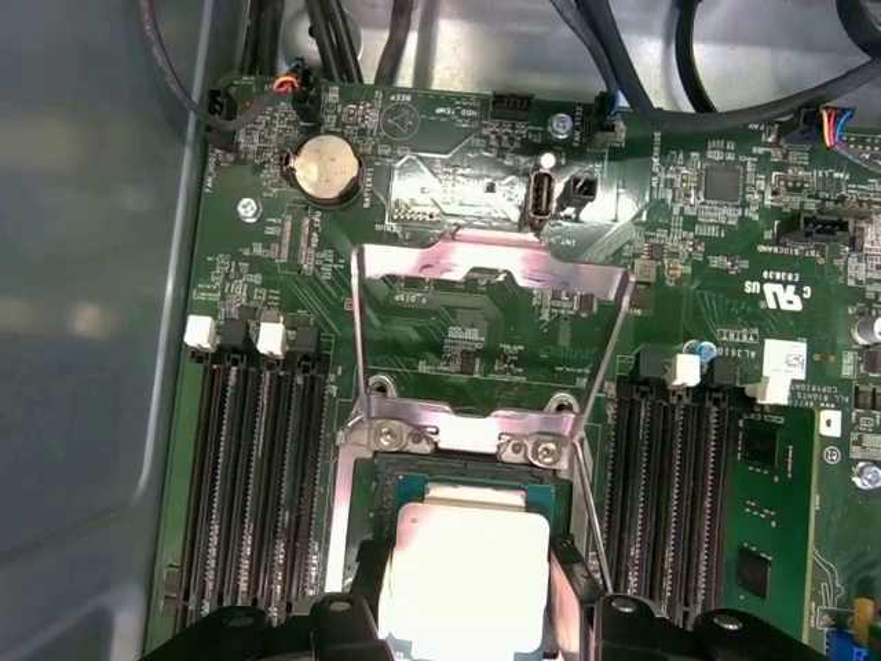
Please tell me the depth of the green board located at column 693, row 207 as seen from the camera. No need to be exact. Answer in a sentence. That's 7 inches.
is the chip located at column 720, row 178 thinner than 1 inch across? Yes
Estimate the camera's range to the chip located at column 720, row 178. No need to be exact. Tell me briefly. Close to 7 inches.
